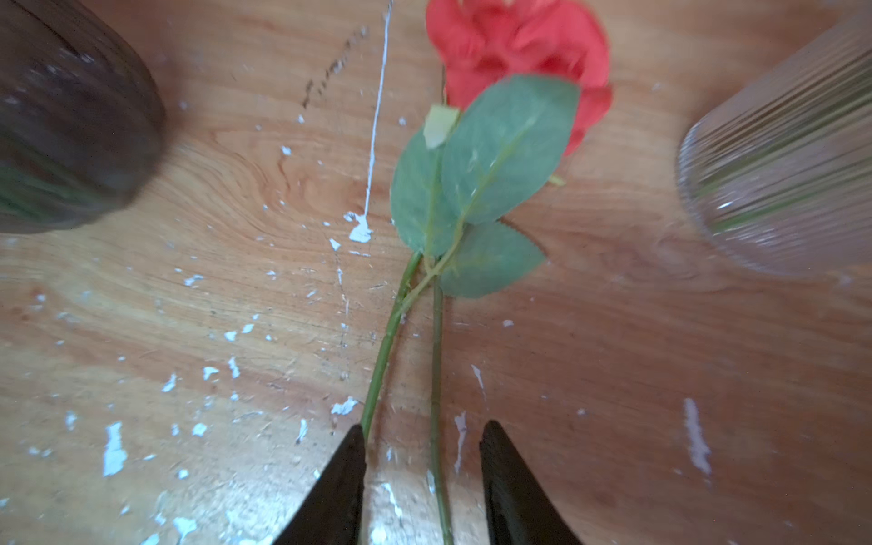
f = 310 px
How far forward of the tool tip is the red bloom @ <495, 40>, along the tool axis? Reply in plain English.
Depth-wise, along the approach, the red bloom @ <495, 40> lies in front of the fingers by 0.078 metres.
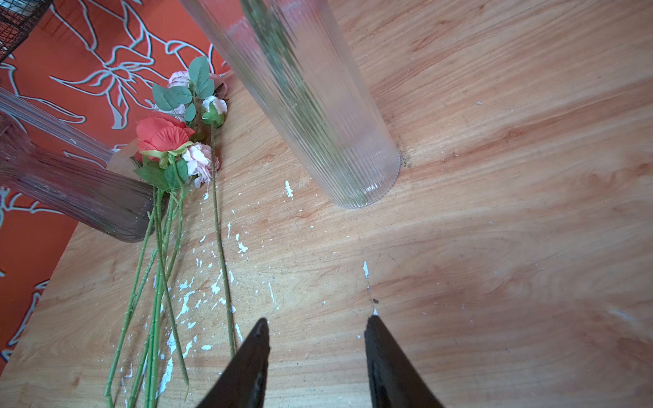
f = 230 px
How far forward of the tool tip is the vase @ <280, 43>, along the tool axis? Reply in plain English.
Depth-wise, along the approach, the vase @ <280, 43> lies in front of the fingers by 0.089 metres.
